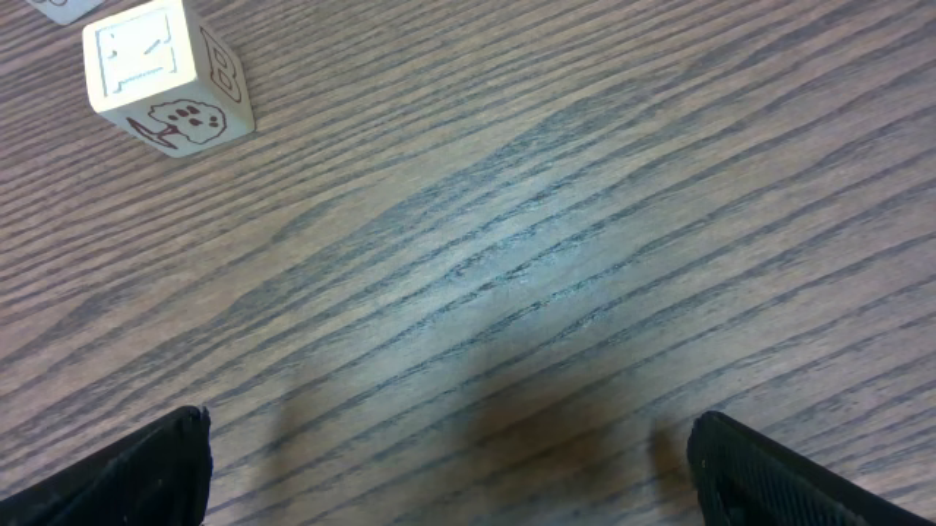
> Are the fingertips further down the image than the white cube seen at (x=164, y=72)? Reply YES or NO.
YES
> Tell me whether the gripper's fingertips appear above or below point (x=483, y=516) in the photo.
above
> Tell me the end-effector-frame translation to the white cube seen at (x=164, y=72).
left by 8.0 cm, up by 6.5 cm, forward by 6.3 cm
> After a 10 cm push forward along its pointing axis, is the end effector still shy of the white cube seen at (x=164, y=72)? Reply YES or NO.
NO
